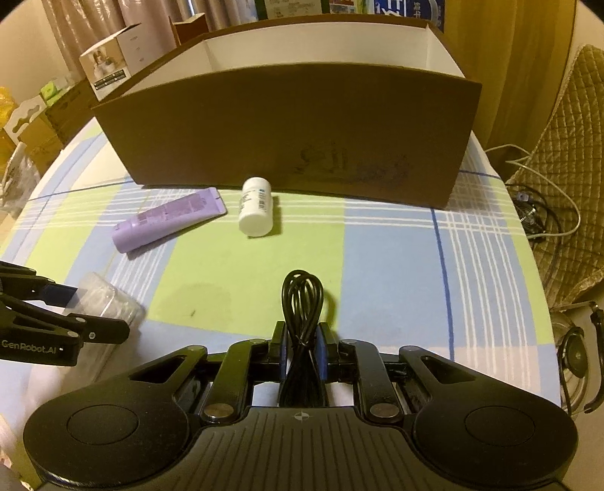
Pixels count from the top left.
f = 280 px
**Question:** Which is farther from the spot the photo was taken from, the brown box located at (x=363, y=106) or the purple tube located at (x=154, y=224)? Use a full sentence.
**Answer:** Out of the brown box located at (x=363, y=106) and the purple tube located at (x=154, y=224), the one further from the camera is the purple tube.

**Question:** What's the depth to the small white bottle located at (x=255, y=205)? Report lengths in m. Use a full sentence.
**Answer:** From where the picture was taken, the small white bottle located at (x=255, y=205) is about 0.211 metres away.

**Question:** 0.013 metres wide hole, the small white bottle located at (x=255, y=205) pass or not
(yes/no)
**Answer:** No

